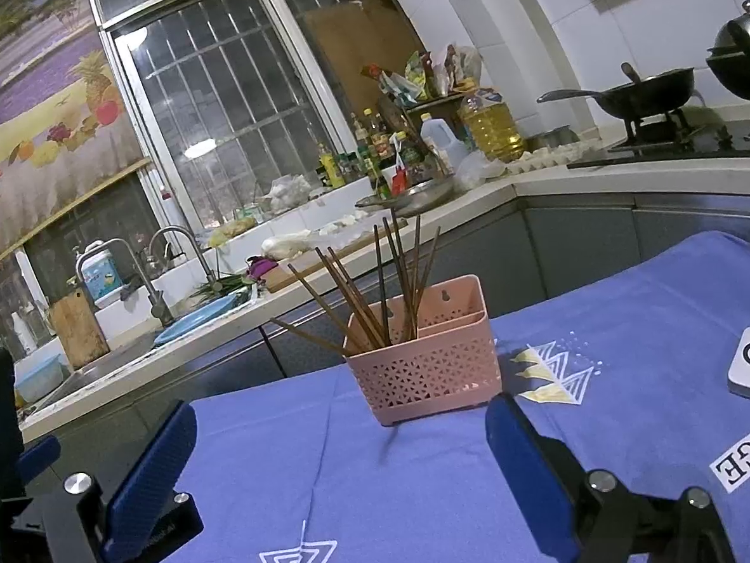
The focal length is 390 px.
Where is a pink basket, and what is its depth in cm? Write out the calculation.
Location: (441, 371)
Edge pixels: (351, 369), (492, 335)
Span in the image = √((492 - 351)² + (369 - 335)²) = 145 px
Real span ≈ 15.4 cm
Distance from the camera = focal length × real span / span in the image = 390 × 15.4 / 145 = 41.4 cm
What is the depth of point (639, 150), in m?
0.63
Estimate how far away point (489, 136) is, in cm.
110.0
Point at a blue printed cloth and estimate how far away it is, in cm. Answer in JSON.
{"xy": [356, 551], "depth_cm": 29.3}
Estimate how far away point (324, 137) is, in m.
1.48
